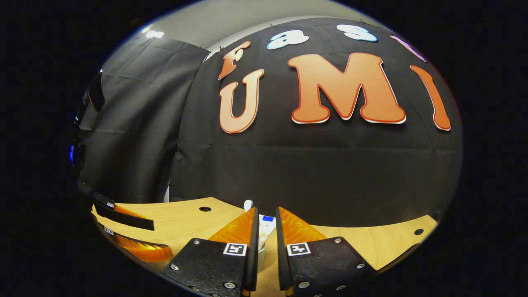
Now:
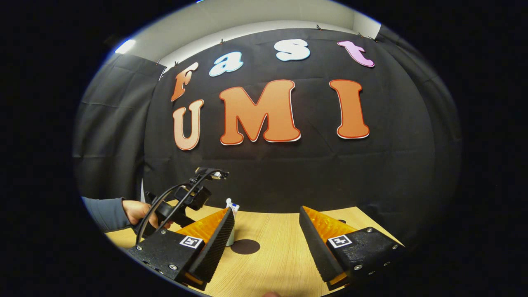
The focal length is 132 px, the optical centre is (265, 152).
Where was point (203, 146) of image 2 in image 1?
[260, 126]
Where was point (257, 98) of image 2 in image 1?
[343, 66]
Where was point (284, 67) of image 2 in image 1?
[360, 44]
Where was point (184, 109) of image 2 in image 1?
[235, 83]
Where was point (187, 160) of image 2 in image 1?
[233, 148]
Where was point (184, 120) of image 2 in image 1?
[234, 96]
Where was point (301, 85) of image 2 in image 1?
[387, 62]
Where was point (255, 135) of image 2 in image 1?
[349, 110]
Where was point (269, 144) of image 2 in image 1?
[368, 126]
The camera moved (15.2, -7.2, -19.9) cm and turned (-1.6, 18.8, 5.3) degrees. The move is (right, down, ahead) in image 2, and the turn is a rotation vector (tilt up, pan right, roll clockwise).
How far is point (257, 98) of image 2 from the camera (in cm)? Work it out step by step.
Same point in image 1: (343, 66)
Lens distortion: too large to triangulate
Depth by eye ~ 53.2 cm
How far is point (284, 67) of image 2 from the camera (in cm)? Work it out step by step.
Same point in image 1: (360, 44)
Lens distortion: too large to triangulate
Depth by eye ~ 49.4 cm
